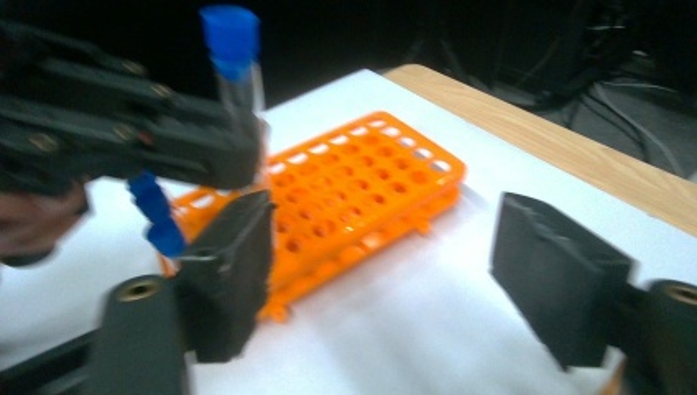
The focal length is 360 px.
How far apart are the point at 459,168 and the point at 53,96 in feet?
0.861

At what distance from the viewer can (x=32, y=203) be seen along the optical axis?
5.90 inches

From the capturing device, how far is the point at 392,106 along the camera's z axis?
1.532 ft

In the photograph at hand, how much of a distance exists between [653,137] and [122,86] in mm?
1735

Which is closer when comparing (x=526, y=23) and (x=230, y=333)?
(x=230, y=333)

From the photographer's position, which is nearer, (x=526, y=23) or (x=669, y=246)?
(x=669, y=246)

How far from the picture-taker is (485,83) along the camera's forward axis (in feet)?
4.936

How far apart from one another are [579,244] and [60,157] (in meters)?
0.152

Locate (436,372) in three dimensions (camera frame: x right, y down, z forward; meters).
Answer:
(0.057, 0.114, 0.230)

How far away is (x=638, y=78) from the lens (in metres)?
1.634

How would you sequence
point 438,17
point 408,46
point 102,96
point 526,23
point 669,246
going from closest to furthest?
point 102,96, point 669,246, point 526,23, point 438,17, point 408,46

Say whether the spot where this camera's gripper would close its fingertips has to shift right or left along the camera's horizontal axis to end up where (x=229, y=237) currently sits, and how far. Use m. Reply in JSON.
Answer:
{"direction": "left", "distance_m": 0.034}

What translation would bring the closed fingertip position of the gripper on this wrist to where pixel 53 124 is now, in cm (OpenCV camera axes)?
(-10.7, -3.1, 0.6)

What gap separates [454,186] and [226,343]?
10.01 inches

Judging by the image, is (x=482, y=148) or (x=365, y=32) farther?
(x=365, y=32)

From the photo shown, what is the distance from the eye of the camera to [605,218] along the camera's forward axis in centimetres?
30.5

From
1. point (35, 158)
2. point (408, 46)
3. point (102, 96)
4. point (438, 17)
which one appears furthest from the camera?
point (408, 46)

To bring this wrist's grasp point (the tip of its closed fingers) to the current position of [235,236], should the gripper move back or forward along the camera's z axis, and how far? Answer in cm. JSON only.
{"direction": "back", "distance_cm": 3.6}

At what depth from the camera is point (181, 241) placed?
0.187 metres

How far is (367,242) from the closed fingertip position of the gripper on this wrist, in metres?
0.175

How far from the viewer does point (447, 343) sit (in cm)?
24.3

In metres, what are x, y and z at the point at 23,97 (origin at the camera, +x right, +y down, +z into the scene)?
(-0.128, -0.039, 0.141)

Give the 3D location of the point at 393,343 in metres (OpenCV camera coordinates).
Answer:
(0.032, 0.101, 0.247)

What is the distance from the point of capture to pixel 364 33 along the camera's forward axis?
1350mm

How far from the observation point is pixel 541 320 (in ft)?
0.249

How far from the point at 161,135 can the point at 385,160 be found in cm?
21.2

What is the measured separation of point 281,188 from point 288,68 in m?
0.944
